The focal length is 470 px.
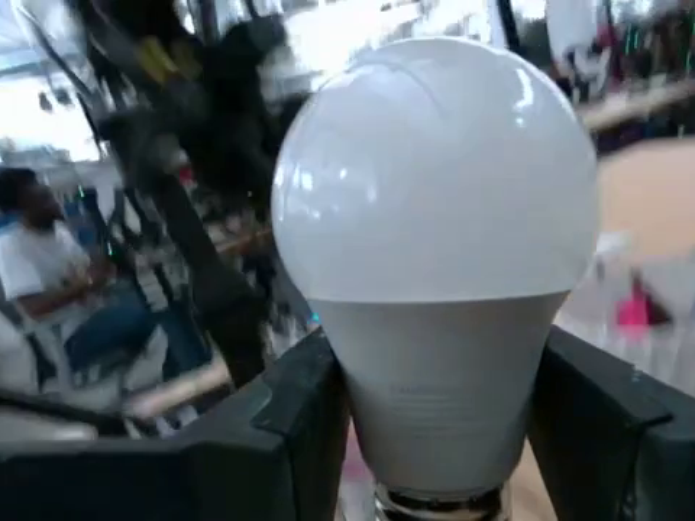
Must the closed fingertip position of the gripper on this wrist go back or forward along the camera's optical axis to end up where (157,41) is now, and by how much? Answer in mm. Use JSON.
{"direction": "forward", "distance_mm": 228}

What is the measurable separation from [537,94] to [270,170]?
0.961 feet

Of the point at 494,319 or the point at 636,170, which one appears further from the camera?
the point at 636,170

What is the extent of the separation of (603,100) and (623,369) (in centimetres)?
332.0

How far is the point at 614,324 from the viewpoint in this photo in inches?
11.80

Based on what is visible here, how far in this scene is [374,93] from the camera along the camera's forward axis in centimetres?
6.8

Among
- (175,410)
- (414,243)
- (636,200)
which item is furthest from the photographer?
(636,200)

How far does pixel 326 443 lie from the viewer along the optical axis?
7.7cm

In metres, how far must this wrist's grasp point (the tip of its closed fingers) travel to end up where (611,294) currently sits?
0.268

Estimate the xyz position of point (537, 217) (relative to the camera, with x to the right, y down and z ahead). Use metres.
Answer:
(0.028, -0.006, 0.066)

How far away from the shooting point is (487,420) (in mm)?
78

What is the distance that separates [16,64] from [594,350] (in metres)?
4.943

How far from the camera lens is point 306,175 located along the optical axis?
2.83 inches

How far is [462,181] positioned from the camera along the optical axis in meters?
0.065

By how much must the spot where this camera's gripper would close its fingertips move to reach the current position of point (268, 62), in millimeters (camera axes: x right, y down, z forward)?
(-75, -156, 224)

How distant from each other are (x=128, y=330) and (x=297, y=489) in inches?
107.50

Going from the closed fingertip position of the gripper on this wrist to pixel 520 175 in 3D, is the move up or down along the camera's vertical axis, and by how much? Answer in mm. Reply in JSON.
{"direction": "up", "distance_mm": 30}

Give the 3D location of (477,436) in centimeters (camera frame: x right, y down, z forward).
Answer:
(2.2, 3.0, 7.8)

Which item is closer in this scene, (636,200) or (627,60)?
(636,200)

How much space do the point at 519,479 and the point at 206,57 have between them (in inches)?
15.11

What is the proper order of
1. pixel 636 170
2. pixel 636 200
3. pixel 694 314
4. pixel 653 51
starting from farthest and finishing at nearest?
pixel 653 51 > pixel 636 170 > pixel 636 200 > pixel 694 314

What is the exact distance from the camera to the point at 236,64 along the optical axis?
13.25 inches

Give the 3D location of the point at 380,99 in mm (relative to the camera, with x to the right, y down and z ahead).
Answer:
(5, -23, 67)

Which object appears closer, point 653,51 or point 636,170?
point 636,170

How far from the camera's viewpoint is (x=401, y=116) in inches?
2.60

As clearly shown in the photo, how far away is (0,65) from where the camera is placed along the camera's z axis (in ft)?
12.829
